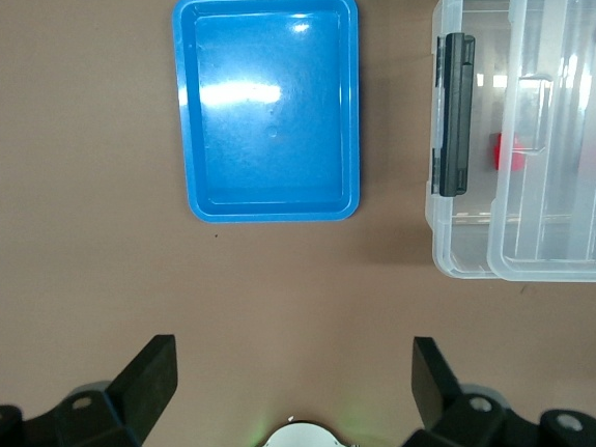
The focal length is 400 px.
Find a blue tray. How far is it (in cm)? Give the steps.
Position in the image: (266, 59)
Opposite edges: (181, 108), (357, 103)
Size in pixels = √((357 − 181)² + (108 − 103)²) = 176 px
True size ≈ 25.9 cm
Depth = focal length × true size / size in pixels = 400 × 25.9 / 176 = 58.9 cm
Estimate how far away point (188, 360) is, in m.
0.708
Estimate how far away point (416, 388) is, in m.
0.146
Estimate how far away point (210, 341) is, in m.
0.699
